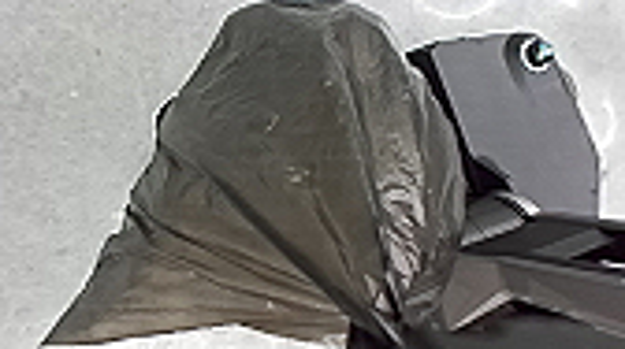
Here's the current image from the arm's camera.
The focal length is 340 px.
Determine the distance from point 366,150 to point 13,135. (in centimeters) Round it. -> Looks like 76 centimeters.
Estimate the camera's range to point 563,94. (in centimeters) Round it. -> It's roughly 55 centimeters from the lens.
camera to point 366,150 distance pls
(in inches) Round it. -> 6 inches.
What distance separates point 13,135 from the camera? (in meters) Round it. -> 0.63 meters.
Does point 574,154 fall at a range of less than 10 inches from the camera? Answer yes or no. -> No.
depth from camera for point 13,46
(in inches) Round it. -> About 25 inches from the camera.
